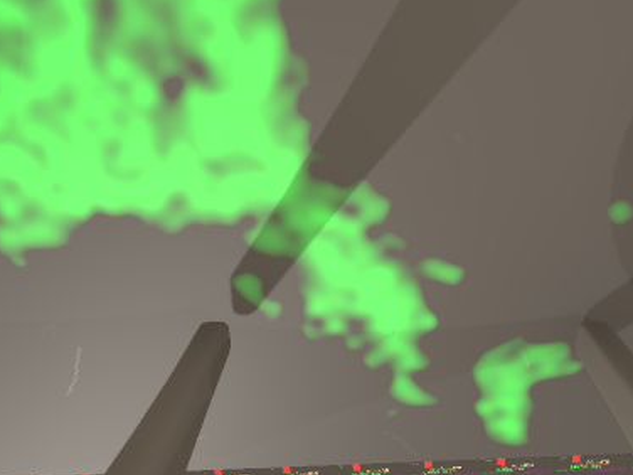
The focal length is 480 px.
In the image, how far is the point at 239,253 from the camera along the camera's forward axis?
112 millimetres

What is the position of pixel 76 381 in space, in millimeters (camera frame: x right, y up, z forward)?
(-62, -37, 135)

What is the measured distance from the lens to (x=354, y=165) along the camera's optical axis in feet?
0.326

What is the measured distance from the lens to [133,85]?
0.099 meters

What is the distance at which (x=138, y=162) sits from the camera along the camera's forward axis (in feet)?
0.348

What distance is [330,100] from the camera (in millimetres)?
94

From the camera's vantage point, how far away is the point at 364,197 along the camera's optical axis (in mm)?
102

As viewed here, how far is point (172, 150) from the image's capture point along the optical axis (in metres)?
0.104

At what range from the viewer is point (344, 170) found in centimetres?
10.0

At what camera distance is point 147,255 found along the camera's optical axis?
0.116 metres
